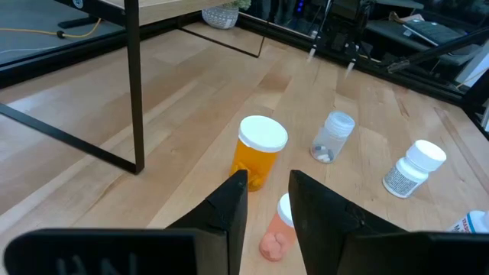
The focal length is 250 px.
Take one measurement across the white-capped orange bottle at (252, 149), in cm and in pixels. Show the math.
Real size ≈ 4.0 cm
Endpoints: (238, 142), (274, 162)
Size in the image = sqrt((274 - 238)^2 + (162 - 142)^2) = 41 px
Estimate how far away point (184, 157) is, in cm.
27.4
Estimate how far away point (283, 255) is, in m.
0.208
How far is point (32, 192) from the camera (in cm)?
20.0
